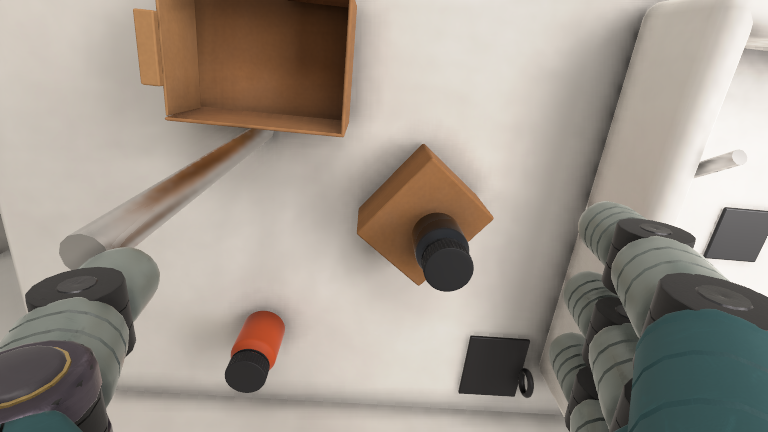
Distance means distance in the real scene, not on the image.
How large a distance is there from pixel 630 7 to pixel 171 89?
54.0 centimetres

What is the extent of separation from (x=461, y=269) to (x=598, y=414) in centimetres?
25.0

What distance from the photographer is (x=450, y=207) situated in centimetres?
48.6

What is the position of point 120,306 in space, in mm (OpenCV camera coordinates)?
(-103, 35, 159)

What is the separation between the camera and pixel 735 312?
9.8 cm

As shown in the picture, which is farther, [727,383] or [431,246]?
[431,246]

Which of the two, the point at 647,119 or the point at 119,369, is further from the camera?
the point at 647,119

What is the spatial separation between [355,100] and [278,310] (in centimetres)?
34.3

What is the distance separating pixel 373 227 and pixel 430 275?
0.109m

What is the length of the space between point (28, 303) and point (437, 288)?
33.3cm

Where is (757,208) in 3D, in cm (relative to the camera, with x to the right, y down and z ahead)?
(52.6, -1.1, 57.4)

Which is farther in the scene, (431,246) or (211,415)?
(211,415)

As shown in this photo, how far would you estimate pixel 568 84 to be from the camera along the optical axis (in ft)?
1.721

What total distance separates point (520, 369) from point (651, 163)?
40.0 centimetres

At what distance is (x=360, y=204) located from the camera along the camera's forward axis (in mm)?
577

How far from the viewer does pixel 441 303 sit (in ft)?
2.103

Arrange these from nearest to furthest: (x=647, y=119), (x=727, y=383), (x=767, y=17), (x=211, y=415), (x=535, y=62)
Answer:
(x=727, y=383) → (x=767, y=17) → (x=647, y=119) → (x=535, y=62) → (x=211, y=415)

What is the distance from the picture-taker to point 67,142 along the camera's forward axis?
53.5cm

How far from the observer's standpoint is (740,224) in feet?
1.888

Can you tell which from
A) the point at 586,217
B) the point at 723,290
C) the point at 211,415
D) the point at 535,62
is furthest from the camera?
the point at 211,415

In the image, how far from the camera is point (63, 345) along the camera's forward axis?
4.76 inches

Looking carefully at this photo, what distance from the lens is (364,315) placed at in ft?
2.118

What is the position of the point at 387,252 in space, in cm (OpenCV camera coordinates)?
(0.4, 4.5, 50.5)
